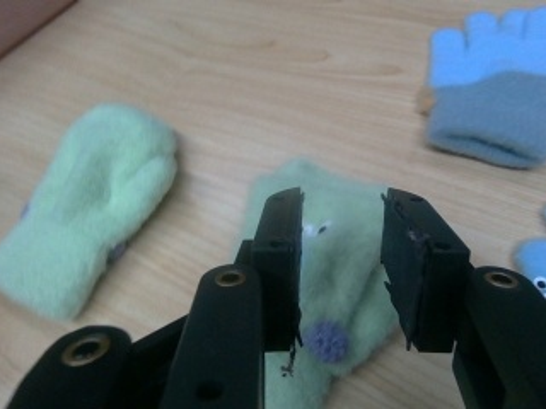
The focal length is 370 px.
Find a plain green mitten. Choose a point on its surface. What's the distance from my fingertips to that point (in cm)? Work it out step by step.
Where the fingertips would meet: pixel (335, 225), depth ≈ 11.2 cm
Plain green mitten: pixel (86, 208), depth ≈ 17.8 cm
Forward = object depth - fingertip depth = 17.8 - 11.2 = 6.6 cm
Right of the fingertips ≈ -11.5 cm
Down from the fingertips ≈ -0.4 cm
Total distance = √(forward² + right² + down²) = √(6.6² + (-11.5)² + (-0.4)²) = 13.3 cm
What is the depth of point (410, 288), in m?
0.076
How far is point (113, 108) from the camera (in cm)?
20.5
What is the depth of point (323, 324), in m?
0.127
